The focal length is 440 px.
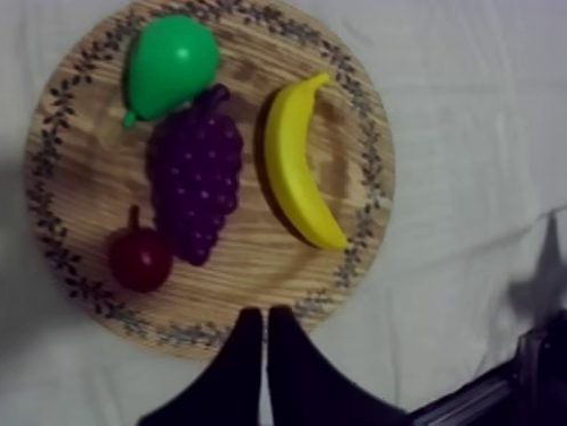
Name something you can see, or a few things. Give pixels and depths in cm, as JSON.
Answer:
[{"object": "round wooden board", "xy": [91, 170], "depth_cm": 33.1}]

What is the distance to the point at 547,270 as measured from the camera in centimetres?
50.5

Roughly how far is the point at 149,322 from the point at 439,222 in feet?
0.988

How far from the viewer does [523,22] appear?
0.483 meters

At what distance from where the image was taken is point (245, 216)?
0.374 m

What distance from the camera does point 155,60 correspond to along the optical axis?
0.291m

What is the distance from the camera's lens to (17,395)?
12.39 inches

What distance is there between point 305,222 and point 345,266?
6.9 cm

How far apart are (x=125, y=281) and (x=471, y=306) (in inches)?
14.54

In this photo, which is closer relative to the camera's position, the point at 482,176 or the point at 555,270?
the point at 482,176

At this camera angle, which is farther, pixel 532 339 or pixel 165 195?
pixel 532 339

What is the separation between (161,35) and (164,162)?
94 millimetres

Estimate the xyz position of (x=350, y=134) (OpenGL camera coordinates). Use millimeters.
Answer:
(61, 72, -395)

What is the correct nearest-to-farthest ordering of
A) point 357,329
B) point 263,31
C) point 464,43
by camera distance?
1. point 263,31
2. point 357,329
3. point 464,43

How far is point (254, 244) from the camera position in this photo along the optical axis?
0.377 metres

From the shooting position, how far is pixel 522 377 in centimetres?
48.0

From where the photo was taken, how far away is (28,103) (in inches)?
12.34

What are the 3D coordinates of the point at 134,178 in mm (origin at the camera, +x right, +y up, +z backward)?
(-122, 29, -344)
